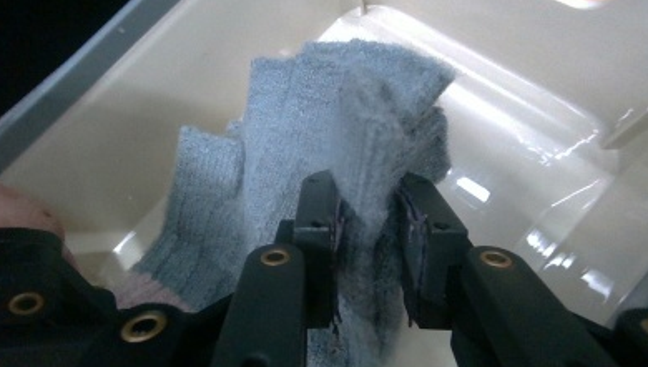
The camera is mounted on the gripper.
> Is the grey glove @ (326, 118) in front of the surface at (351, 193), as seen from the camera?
no
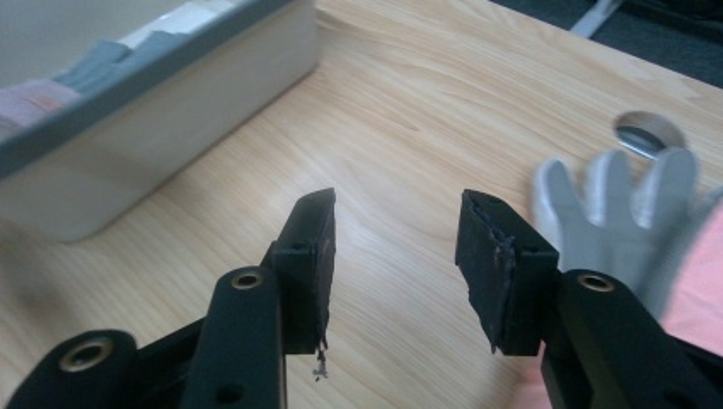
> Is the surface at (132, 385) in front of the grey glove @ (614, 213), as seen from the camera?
yes
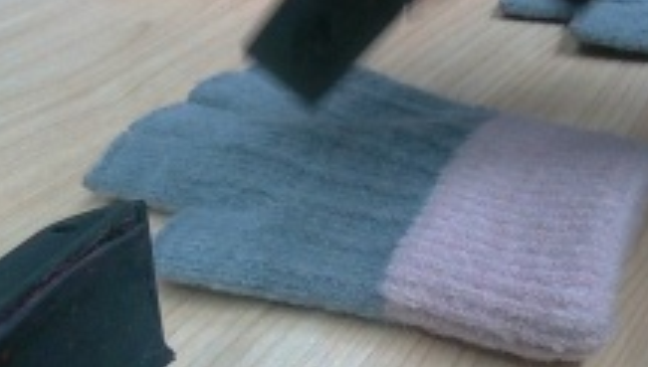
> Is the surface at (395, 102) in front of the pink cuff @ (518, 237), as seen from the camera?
no
